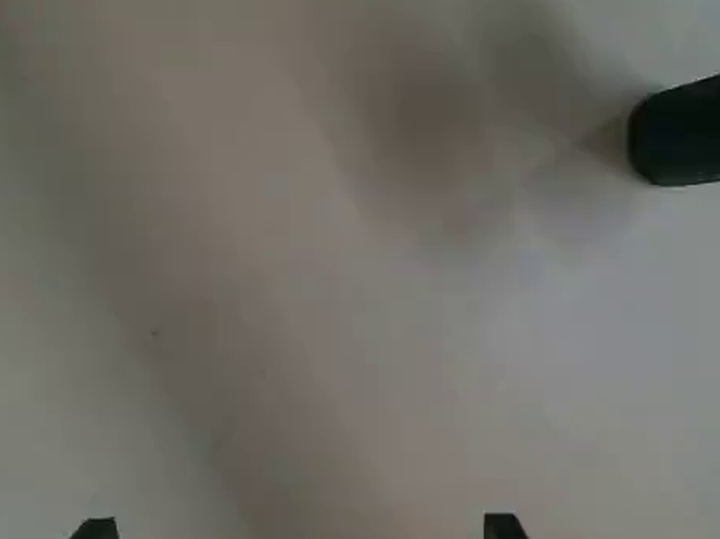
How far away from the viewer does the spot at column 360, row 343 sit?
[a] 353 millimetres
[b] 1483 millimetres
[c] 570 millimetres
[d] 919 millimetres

[c] 570 millimetres

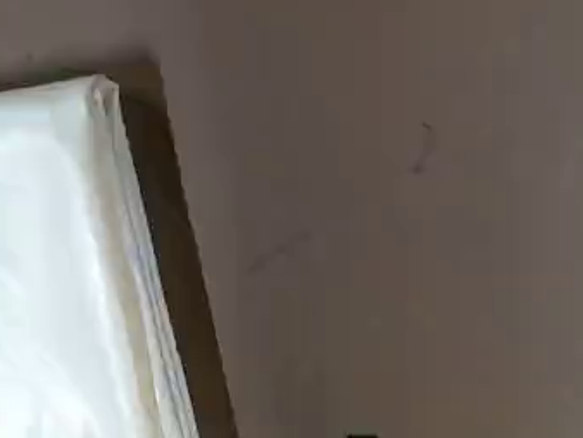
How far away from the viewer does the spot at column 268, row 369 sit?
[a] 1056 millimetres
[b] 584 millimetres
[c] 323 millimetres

[c] 323 millimetres

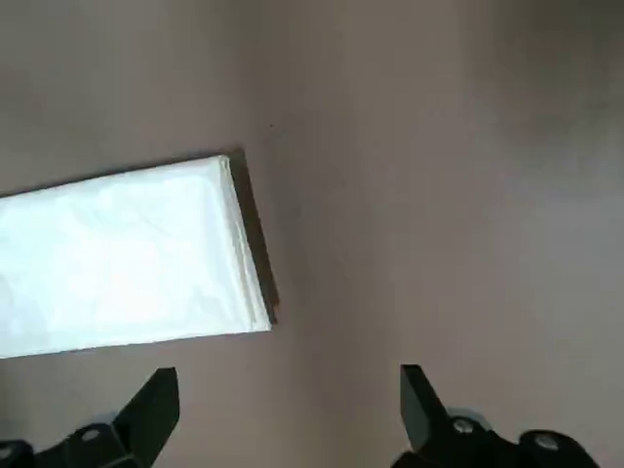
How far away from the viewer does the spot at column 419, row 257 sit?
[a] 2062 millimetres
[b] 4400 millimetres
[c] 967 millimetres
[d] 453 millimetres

[d] 453 millimetres

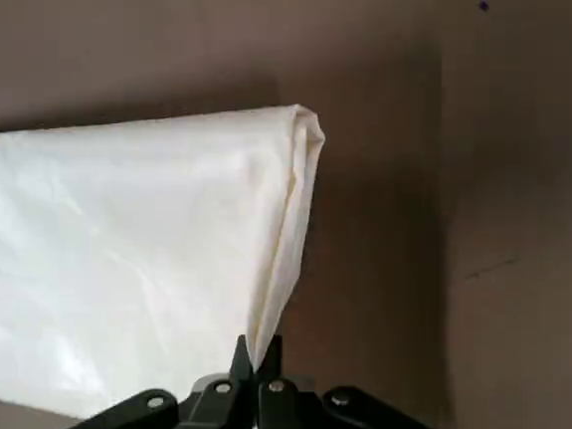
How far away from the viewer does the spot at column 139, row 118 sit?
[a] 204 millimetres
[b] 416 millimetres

[a] 204 millimetres

